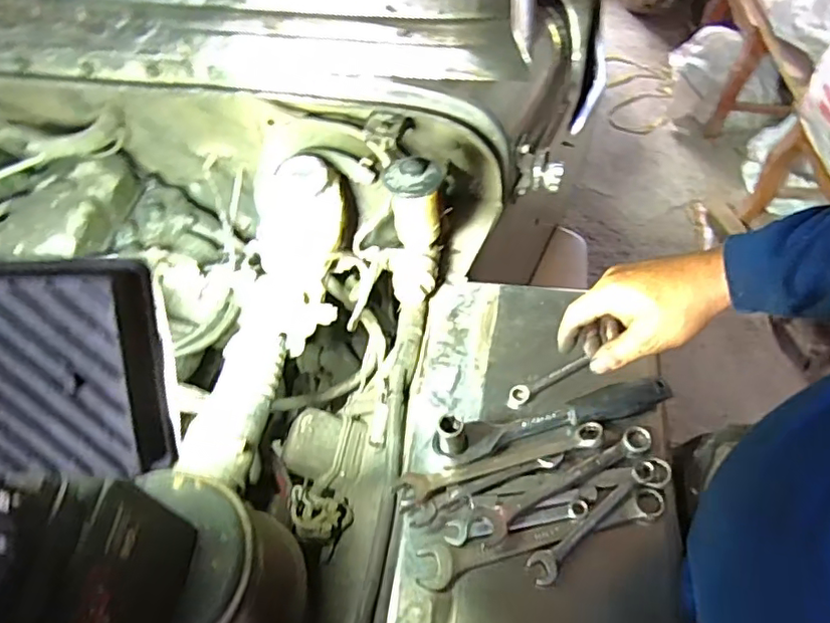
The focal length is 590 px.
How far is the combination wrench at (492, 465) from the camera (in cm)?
55.5
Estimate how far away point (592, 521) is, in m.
0.517
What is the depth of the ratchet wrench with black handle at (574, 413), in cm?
58.0
